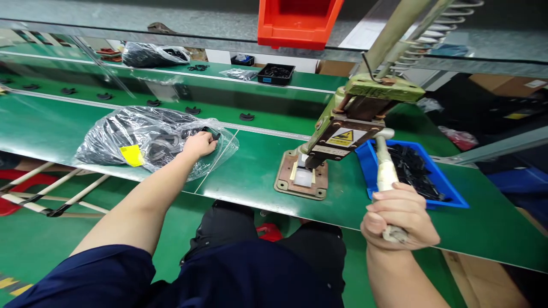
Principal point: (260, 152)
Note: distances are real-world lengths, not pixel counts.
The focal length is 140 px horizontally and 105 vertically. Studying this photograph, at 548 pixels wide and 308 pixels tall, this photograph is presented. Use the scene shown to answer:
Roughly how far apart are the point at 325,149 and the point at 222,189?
1.144ft

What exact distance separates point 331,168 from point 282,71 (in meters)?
1.173

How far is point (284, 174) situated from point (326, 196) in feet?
0.561

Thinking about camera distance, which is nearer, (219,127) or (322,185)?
(322,185)

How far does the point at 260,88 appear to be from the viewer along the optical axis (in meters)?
1.134

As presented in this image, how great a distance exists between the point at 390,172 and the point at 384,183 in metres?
0.032

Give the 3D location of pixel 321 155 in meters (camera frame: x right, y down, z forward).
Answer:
(0.146, 0.010, 0.329)

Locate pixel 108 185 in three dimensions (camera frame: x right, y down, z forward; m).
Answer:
(-1.296, 0.370, 1.160)

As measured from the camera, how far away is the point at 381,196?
21.1 centimetres

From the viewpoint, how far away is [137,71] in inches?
45.86

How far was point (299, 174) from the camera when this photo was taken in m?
0.440

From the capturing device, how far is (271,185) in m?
0.469

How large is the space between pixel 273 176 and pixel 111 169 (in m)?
0.612

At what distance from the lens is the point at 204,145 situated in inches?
17.98

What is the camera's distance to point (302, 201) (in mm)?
438

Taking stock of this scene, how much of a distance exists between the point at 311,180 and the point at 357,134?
0.247 meters

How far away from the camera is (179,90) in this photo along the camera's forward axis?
2.083 meters

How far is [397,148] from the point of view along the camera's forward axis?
0.578 meters

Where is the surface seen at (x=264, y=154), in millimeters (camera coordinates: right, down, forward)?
(11, 10, 563)
